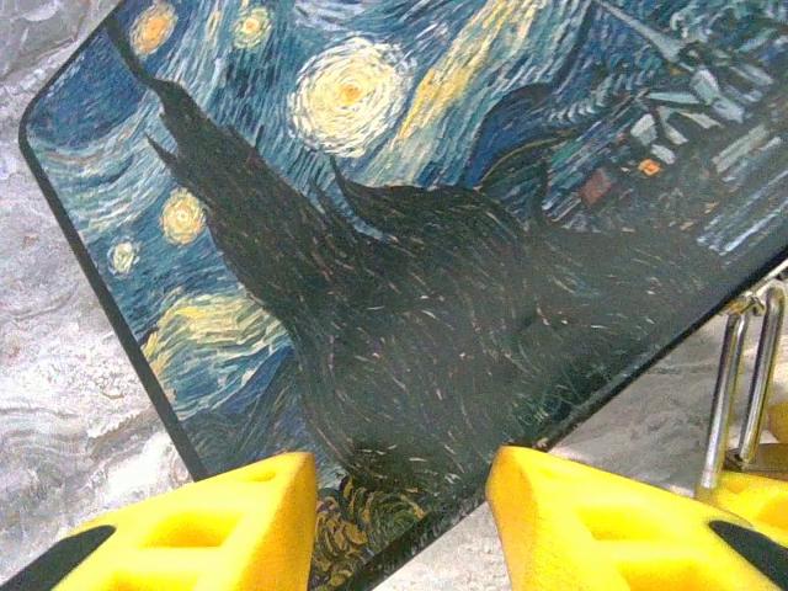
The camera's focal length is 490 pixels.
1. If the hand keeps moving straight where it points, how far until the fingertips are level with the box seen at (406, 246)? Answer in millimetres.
Approx. 27 millimetres.
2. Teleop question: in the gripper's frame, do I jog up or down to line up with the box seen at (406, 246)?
Up.
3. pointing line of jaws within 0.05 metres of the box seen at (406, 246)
Yes.
